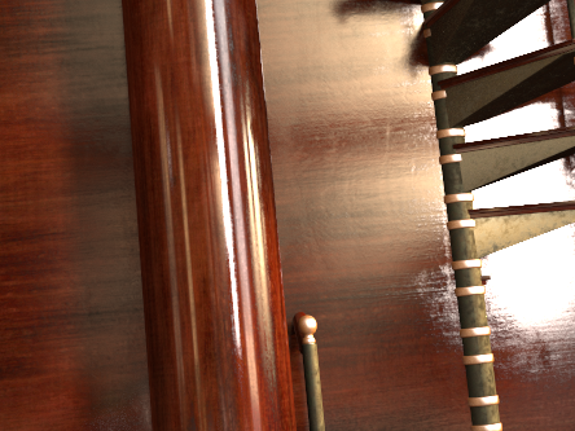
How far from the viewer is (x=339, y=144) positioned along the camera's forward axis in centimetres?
288

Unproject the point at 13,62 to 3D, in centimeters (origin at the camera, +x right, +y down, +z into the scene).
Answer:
(-67, -37, 281)

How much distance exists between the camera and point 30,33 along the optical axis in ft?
9.27

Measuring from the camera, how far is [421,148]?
2.90 metres

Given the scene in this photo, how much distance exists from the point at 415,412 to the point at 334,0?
1.05 m

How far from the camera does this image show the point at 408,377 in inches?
111

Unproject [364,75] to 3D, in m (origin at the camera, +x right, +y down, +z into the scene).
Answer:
(0.20, -0.36, 2.91)

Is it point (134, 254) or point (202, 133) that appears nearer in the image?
point (202, 133)

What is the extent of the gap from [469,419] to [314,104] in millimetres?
867

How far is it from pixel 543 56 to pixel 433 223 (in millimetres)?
508

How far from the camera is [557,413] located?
9.39 feet

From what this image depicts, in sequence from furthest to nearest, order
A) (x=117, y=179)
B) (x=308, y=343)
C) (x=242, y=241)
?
1. (x=117, y=179)
2. (x=308, y=343)
3. (x=242, y=241)

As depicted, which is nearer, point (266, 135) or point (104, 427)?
point (266, 135)

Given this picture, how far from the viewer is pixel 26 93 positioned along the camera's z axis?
110 inches

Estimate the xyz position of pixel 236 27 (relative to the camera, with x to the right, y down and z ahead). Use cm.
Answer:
(-11, -41, 252)

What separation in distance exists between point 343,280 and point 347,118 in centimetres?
41

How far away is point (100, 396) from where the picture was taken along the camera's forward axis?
274 cm

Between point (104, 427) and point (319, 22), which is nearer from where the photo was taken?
point (104, 427)

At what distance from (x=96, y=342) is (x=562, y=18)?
1.45m

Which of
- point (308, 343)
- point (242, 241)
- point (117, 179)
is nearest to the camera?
point (242, 241)

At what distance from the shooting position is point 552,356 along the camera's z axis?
9.44 feet

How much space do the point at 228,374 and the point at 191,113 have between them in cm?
56

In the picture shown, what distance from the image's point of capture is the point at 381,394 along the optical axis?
2.82 m
